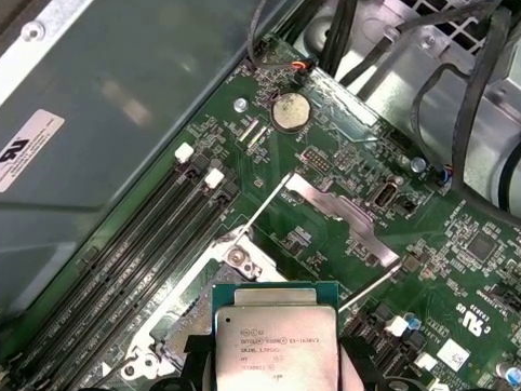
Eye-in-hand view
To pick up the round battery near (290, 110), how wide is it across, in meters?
Around 0.021 m, I'd say.
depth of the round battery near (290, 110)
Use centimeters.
About 23.0 cm from the camera.
